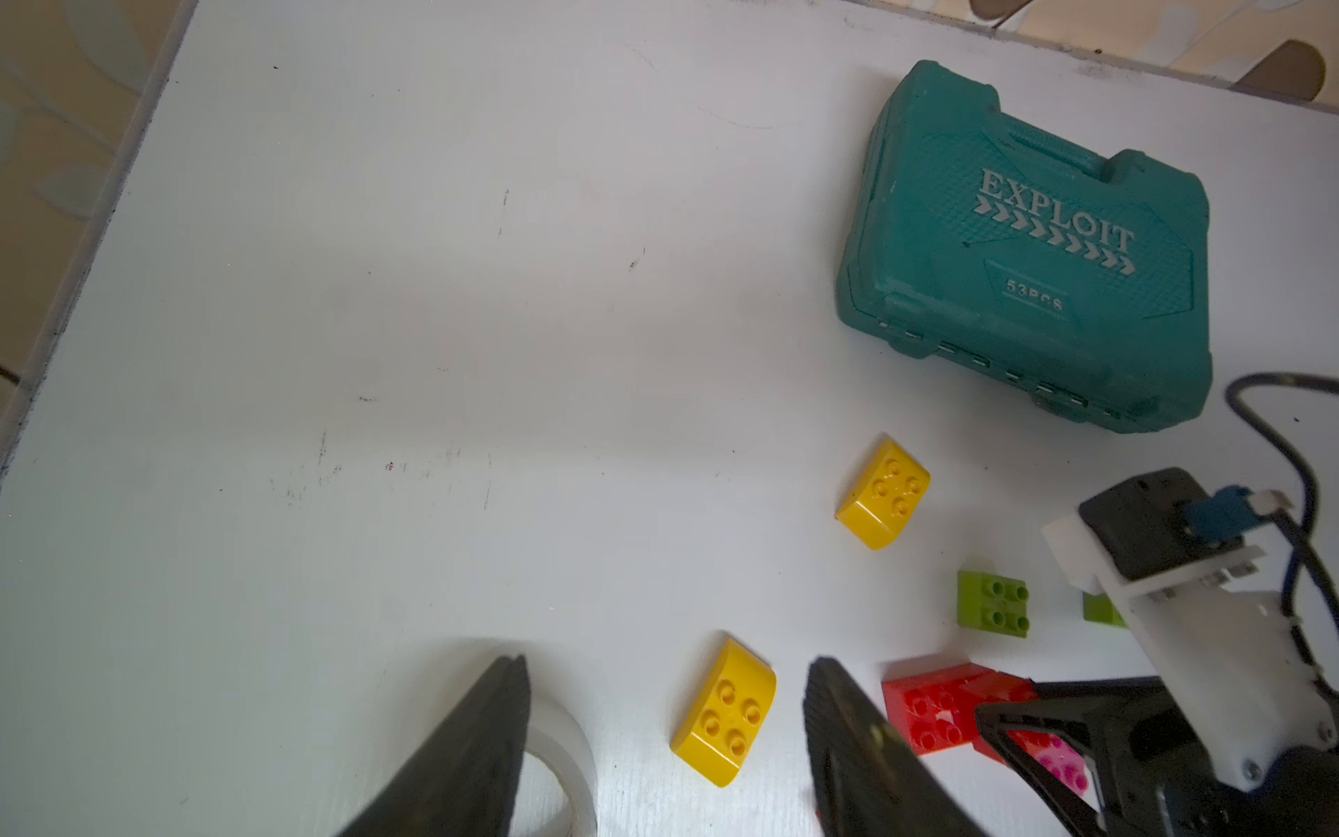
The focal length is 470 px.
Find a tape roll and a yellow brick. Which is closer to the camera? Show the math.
Tape roll: pixel (555, 739), depth ≈ 21.2 cm
Yellow brick: pixel (713, 742), depth ≈ 24.3 cm
Compare the depths: 21.2 < 24.3
Answer: tape roll
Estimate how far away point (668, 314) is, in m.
0.32
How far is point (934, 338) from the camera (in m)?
0.30
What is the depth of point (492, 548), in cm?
26.5
